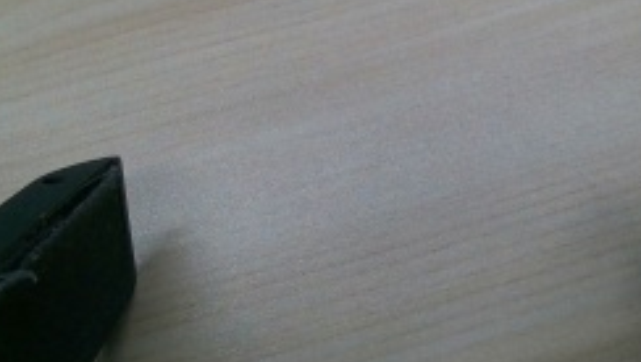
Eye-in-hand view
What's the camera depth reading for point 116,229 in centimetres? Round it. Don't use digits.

nine centimetres

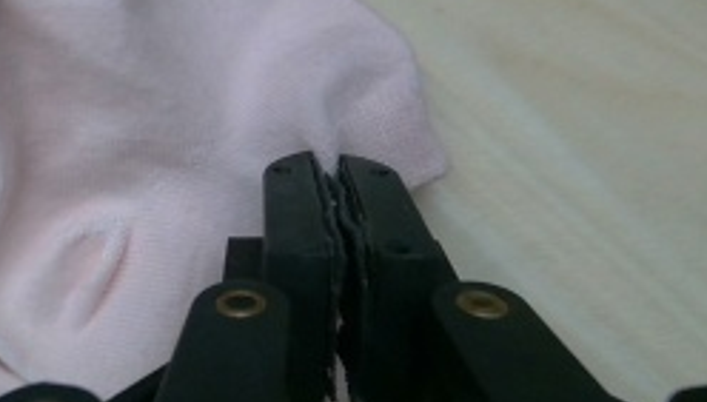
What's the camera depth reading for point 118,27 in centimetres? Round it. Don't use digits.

ten centimetres

